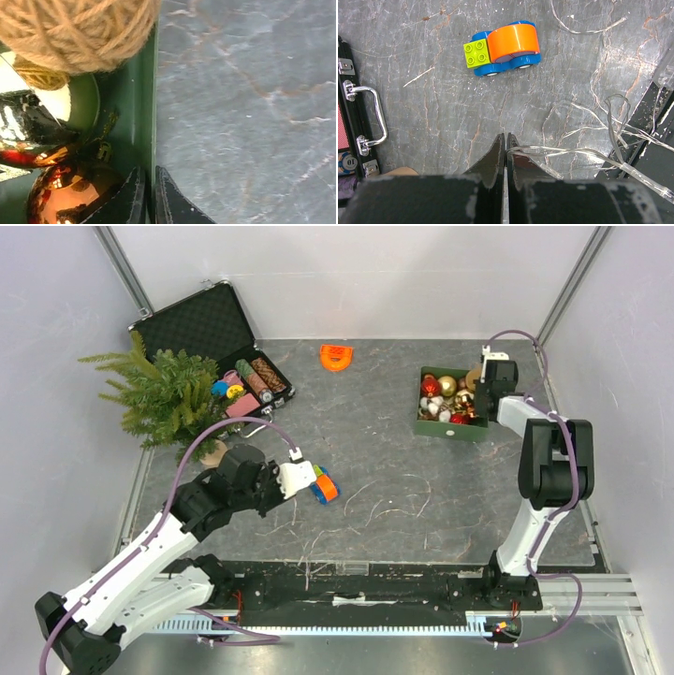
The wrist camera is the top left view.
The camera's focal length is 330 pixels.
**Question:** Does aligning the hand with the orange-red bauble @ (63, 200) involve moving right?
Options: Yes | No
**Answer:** No

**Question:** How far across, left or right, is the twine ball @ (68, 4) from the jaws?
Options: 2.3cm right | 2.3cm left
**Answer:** 2.3cm left

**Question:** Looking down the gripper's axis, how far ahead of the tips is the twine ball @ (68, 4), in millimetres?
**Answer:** 8mm

